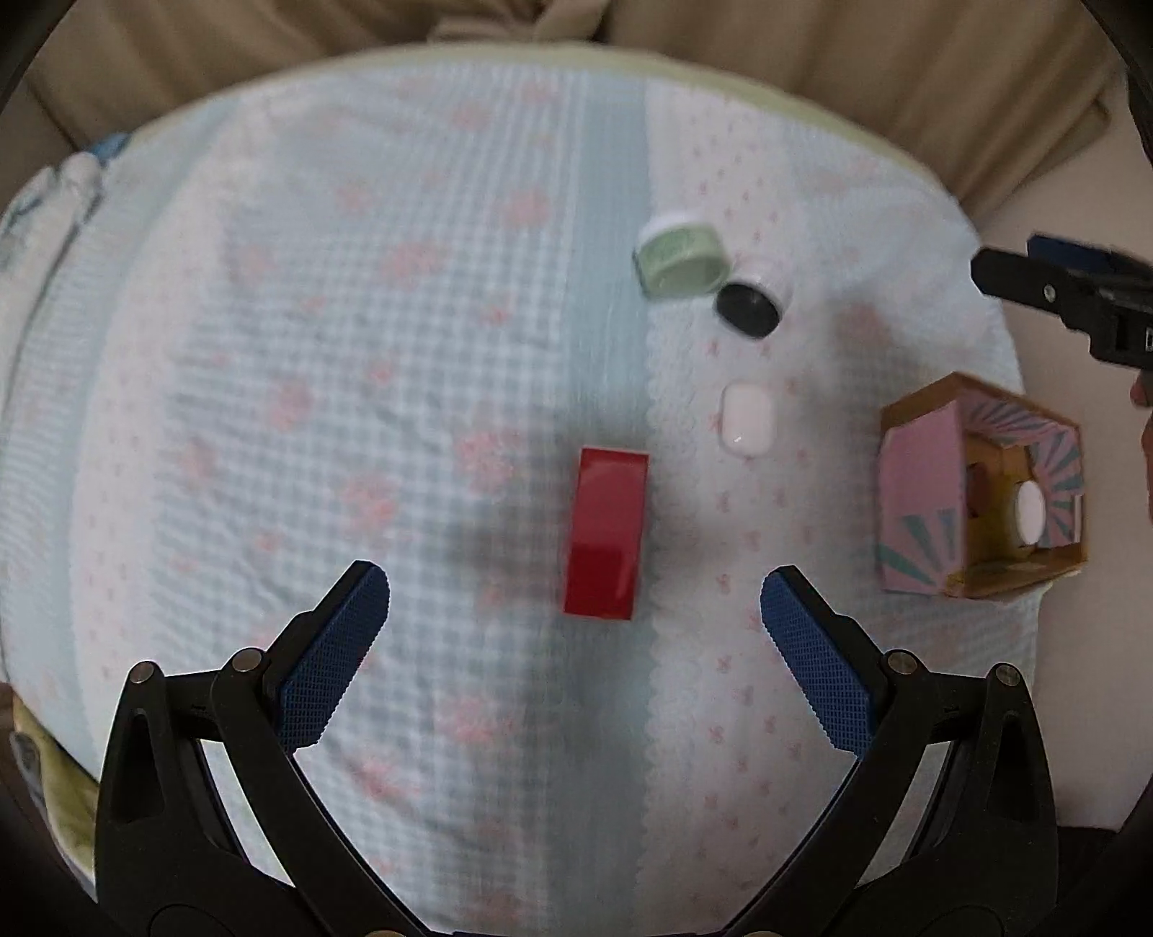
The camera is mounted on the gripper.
> For a grab at the centre of this view, which way would the grab be too far relative to the cardboard box near (930, 505), left or right?
Left.
> Which way does the black-lidded jar near (751, 305) travel if it's shoved outward, away from the photo's middle, right or left?
Right.
